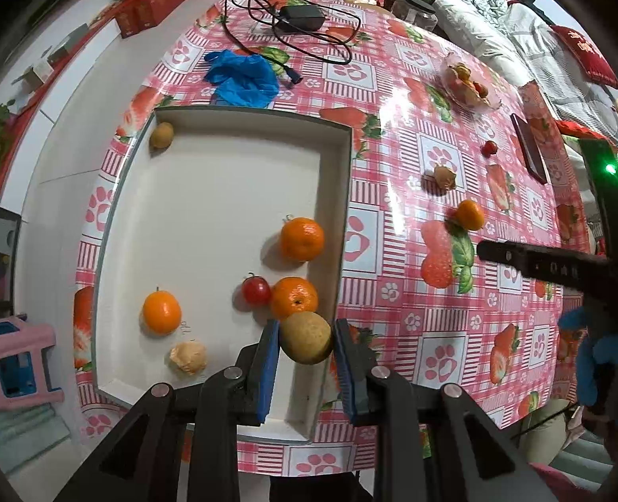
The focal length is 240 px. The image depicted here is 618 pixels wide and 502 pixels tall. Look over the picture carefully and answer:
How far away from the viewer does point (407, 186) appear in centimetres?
24.5

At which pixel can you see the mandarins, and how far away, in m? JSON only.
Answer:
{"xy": [302, 239], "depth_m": 0.185}

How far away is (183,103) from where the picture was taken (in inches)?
8.91

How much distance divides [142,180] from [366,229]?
23.4cm

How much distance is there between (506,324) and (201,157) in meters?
0.421

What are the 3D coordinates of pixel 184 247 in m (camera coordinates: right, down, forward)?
(-0.112, -0.005, 0.199)

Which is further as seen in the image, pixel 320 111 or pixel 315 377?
pixel 320 111

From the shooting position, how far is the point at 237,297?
19.8cm

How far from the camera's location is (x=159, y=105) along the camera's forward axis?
215 mm

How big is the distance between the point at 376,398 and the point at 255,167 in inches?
8.44

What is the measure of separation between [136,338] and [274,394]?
0.461 ft

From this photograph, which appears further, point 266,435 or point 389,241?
point 389,241

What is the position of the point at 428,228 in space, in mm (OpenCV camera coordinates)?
(128, -26, 240)

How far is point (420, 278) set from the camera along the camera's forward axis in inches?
8.98

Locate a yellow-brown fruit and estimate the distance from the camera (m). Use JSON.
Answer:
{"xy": [306, 338], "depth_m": 0.103}

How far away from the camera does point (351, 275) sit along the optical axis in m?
0.219

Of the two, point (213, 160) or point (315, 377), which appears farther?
point (213, 160)

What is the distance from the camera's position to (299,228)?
0.186 metres

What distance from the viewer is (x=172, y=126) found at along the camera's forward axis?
0.200 m
